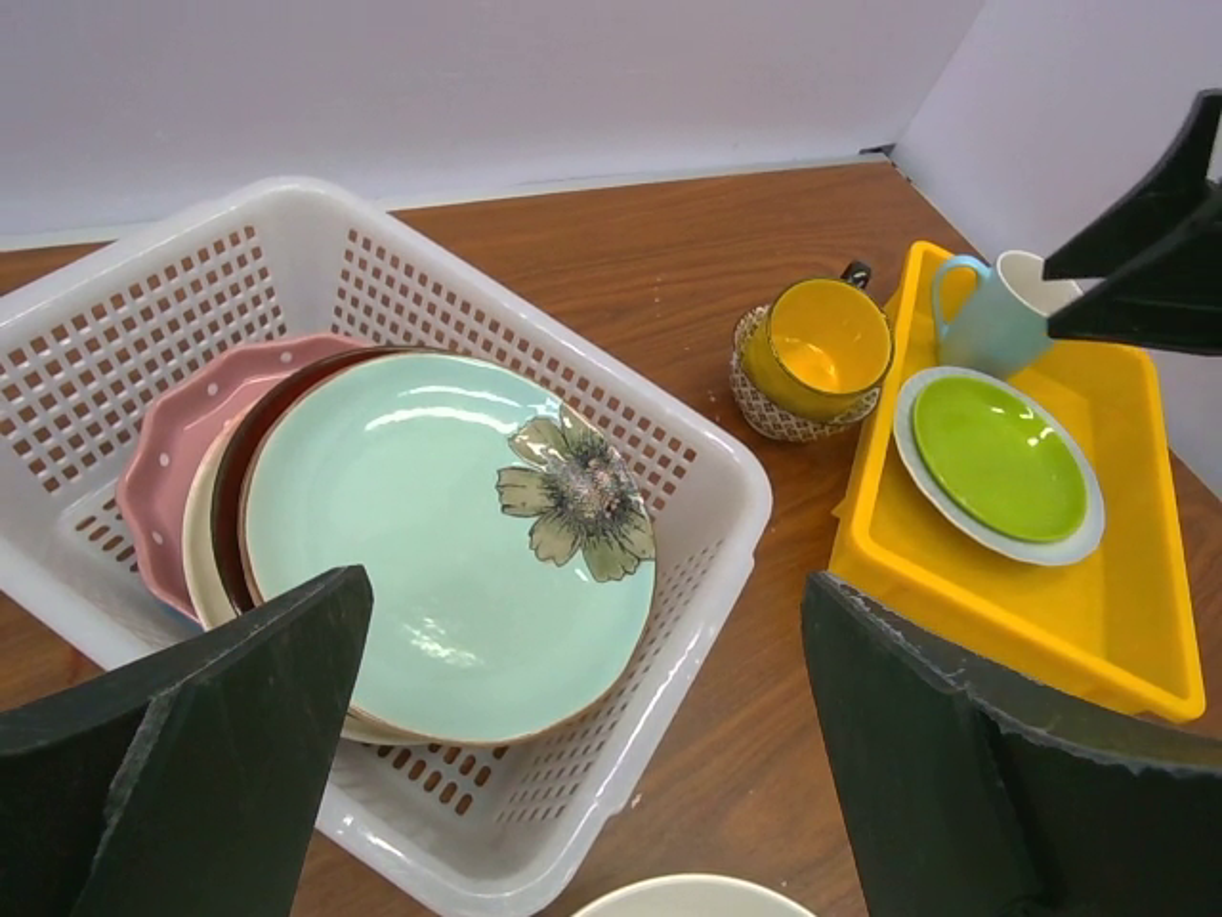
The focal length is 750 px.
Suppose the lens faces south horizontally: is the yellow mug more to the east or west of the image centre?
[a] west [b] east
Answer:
[a] west
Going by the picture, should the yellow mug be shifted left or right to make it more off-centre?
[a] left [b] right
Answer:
[b] right
